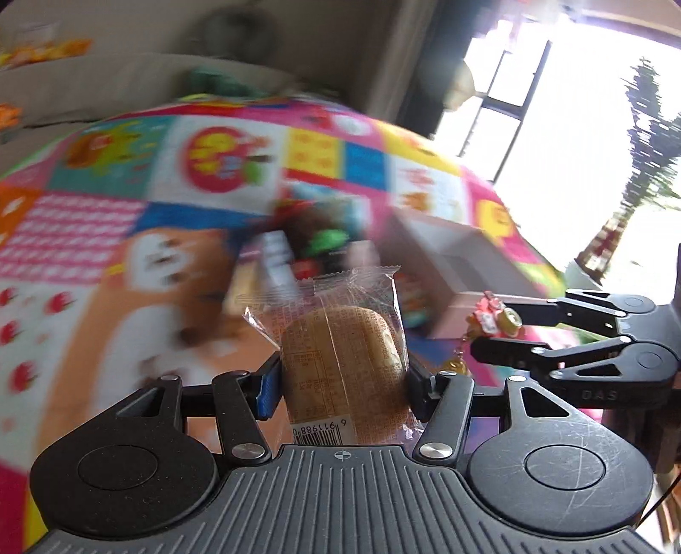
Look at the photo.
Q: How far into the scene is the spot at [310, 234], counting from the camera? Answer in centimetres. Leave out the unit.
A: 34.8
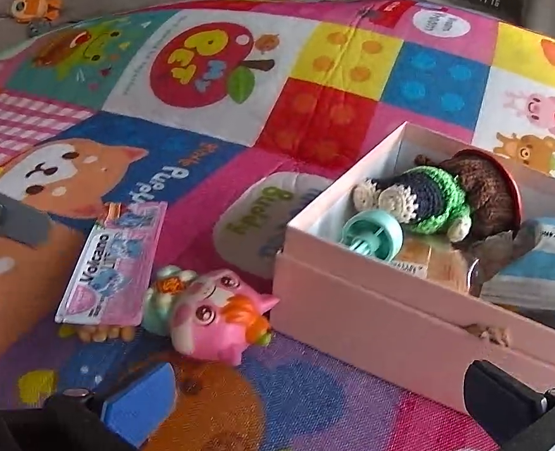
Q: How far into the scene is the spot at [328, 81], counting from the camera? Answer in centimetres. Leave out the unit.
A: 46.8
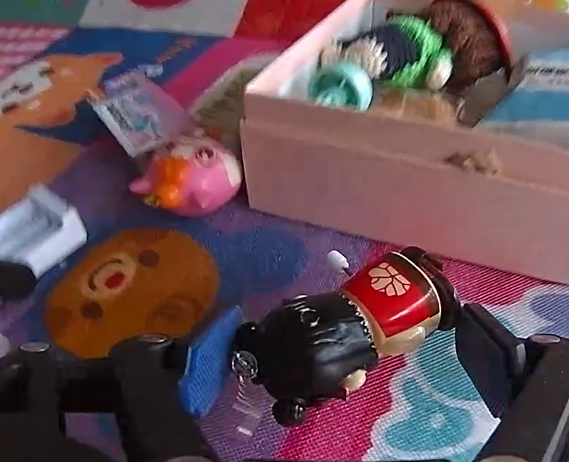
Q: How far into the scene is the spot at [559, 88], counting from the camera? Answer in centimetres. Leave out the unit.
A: 23.0
